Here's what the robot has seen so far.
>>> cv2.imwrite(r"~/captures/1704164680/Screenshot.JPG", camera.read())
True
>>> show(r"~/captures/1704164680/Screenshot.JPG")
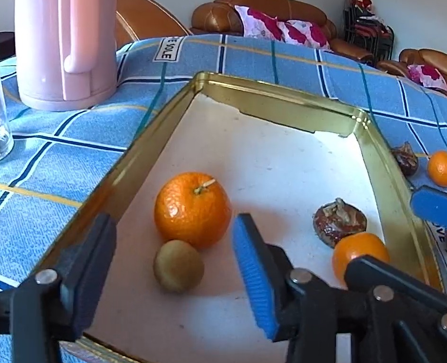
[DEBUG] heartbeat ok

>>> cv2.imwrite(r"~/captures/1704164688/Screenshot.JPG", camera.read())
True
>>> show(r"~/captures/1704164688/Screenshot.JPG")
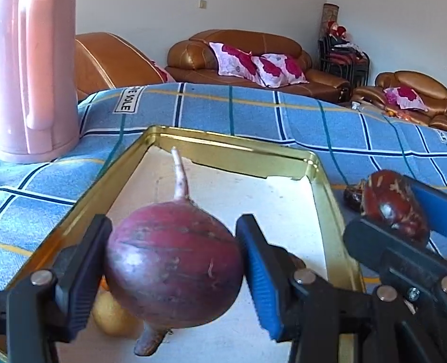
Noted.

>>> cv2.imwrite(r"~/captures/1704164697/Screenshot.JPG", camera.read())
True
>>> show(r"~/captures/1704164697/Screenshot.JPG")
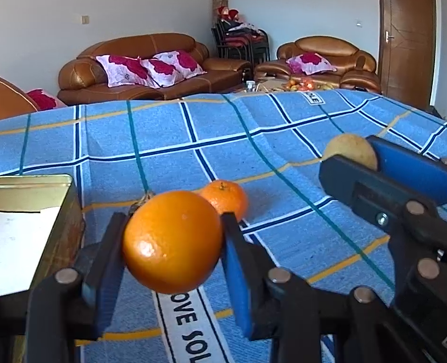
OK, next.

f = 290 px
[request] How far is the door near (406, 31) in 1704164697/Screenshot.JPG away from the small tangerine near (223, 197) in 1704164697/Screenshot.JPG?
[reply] 4.325 meters
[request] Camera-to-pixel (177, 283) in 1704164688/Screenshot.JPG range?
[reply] 0.084 meters
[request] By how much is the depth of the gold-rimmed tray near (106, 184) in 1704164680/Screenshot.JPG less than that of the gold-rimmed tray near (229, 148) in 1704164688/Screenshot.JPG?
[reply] 0.184 meters
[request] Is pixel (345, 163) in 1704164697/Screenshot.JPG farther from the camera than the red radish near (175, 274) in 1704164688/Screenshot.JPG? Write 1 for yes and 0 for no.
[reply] 1
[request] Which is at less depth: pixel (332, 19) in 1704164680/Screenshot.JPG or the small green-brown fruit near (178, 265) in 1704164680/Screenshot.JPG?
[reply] The small green-brown fruit near (178, 265) in 1704164680/Screenshot.JPG
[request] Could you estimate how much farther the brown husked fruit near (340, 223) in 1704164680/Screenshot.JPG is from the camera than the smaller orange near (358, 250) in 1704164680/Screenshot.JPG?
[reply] 0.034 meters
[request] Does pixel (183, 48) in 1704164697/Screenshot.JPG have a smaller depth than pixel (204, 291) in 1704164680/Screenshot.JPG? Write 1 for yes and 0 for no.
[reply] 0
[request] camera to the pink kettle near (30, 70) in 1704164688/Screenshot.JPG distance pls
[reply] 0.210 meters
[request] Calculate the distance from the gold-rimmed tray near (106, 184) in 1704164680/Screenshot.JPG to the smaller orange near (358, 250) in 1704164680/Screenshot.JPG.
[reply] 0.144 meters
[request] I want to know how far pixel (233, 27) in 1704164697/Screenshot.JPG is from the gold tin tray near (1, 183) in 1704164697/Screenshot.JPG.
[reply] 3.979 meters
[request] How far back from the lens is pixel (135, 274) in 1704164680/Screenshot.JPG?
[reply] 0.150 meters
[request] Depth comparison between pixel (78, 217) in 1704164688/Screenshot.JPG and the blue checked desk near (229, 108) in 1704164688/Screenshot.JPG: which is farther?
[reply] The blue checked desk near (229, 108) in 1704164688/Screenshot.JPG
